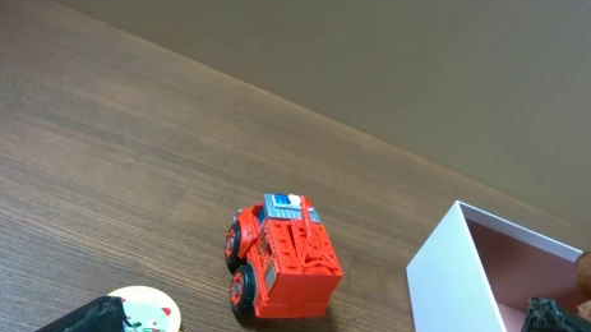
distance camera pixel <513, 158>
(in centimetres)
~62.0cm
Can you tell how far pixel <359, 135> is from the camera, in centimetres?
~61.7cm
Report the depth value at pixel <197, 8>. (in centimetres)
~57.8cm
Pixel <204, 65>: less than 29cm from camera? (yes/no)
no
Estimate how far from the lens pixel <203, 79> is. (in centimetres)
~57.5cm
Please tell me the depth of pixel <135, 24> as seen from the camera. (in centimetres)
~60.4cm
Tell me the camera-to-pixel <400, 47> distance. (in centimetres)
~56.1cm
